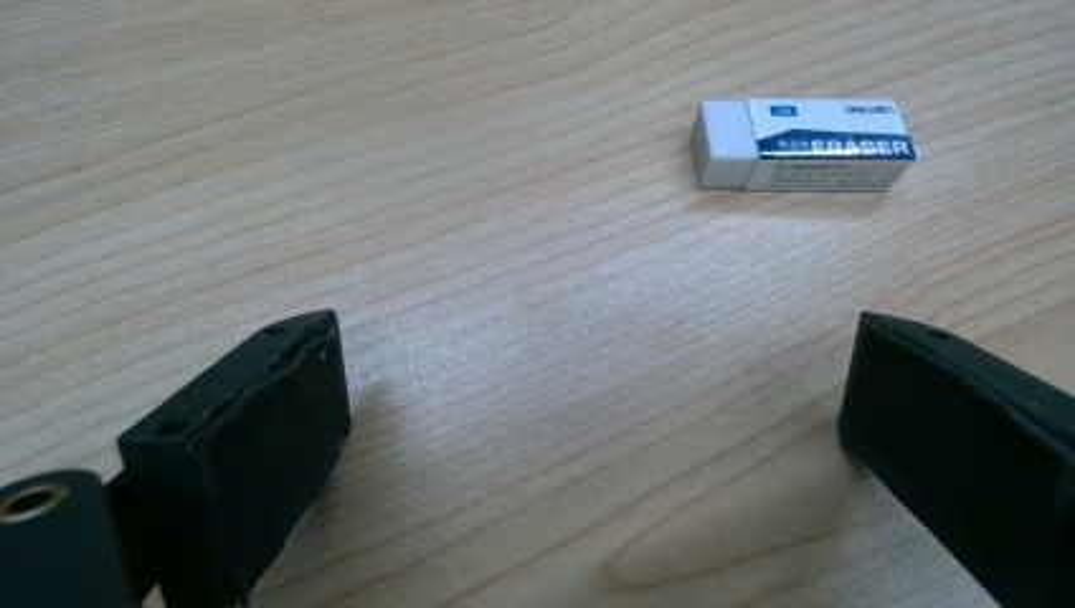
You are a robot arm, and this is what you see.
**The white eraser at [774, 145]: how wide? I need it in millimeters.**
19

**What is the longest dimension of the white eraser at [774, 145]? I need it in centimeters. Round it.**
4

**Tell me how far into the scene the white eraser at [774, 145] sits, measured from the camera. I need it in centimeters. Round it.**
12

